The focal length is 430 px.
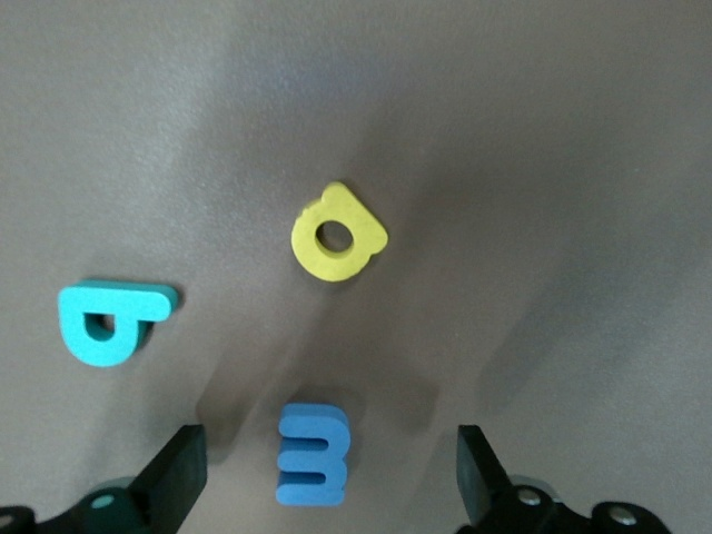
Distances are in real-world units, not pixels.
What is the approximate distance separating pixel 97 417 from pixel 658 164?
7.80 inches

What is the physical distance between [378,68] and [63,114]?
0.088 m

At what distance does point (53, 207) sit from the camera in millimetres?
124

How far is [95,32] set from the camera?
0.113 metres

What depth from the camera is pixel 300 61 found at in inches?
4.67

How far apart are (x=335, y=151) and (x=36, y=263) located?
95 millimetres

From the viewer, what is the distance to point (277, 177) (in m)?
0.126

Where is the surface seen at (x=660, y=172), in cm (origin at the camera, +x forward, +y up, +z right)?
(13.4, 3.1, 9.4)

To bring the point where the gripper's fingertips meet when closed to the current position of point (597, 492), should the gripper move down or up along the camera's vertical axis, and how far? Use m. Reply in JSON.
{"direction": "down", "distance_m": 0.023}

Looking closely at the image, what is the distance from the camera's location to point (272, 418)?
147 mm

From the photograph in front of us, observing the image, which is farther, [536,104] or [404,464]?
[404,464]

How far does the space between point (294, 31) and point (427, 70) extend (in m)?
0.038

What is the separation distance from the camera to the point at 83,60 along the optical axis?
0.377 feet

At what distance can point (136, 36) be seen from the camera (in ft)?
0.374

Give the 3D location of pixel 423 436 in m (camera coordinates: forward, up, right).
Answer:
(0.153, -0.058, 0.023)

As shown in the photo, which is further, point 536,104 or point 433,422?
point 433,422

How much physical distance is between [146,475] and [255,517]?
5.7 cm

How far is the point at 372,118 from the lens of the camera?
12.4 cm

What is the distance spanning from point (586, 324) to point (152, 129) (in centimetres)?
14.9

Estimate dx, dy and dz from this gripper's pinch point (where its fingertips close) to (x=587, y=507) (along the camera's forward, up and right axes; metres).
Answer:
(0.002, -0.029, 0.099)

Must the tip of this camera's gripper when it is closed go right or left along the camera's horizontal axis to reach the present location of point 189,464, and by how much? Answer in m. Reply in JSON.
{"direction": "left", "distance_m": 0.044}

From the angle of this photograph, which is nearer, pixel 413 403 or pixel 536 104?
pixel 536 104

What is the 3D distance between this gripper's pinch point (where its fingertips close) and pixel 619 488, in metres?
0.112

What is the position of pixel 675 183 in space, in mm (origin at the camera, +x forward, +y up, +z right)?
(135, 28, 100)

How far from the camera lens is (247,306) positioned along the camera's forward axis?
0.136 metres
